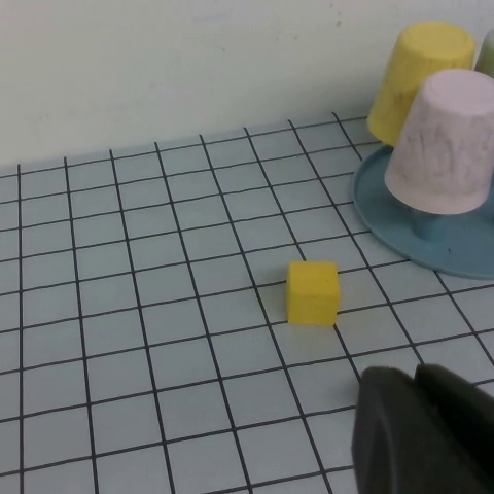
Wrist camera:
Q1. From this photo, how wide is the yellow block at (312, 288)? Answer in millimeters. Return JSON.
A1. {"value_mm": 39}

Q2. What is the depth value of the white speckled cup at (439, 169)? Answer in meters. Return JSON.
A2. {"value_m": 0.477}

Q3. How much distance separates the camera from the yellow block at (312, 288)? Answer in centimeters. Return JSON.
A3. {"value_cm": 48.9}

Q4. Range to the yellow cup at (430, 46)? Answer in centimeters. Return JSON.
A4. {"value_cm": 50.9}

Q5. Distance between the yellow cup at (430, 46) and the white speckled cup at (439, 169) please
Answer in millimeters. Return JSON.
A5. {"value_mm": 108}

